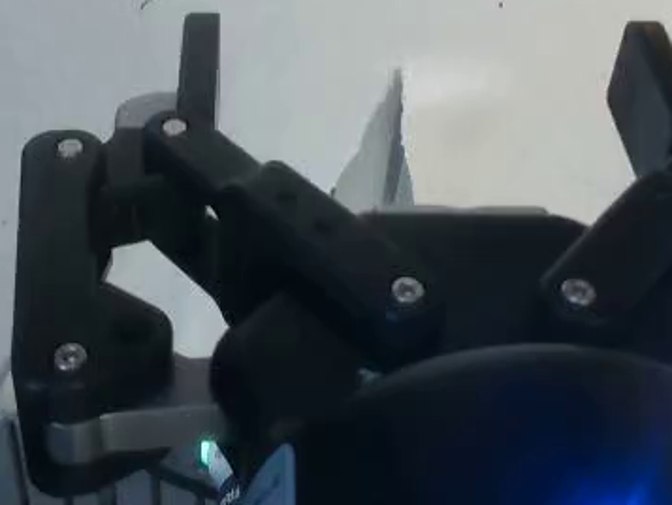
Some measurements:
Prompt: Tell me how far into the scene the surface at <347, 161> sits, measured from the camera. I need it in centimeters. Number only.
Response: 73.2

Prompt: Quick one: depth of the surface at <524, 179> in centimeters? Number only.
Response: 74.1

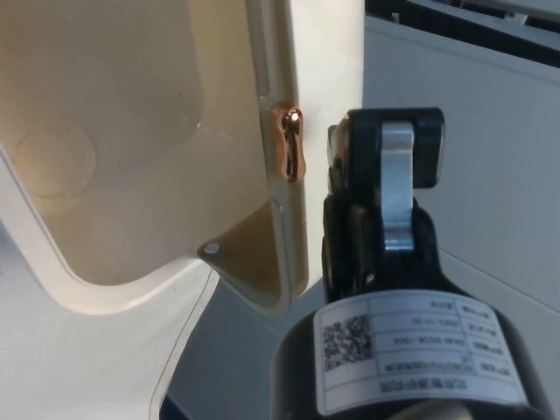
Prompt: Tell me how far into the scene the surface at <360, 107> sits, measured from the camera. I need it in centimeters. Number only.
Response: 31.1

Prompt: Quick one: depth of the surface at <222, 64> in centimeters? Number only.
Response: 51.4

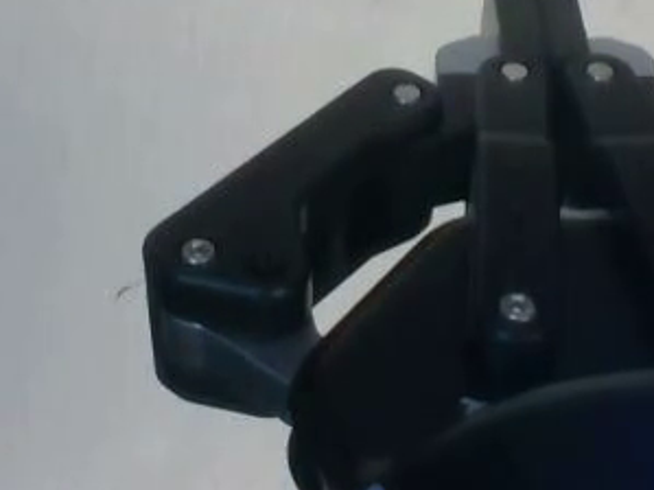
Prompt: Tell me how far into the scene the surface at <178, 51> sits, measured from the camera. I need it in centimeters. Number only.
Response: 54.5

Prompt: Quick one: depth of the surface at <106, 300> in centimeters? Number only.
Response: 61.0

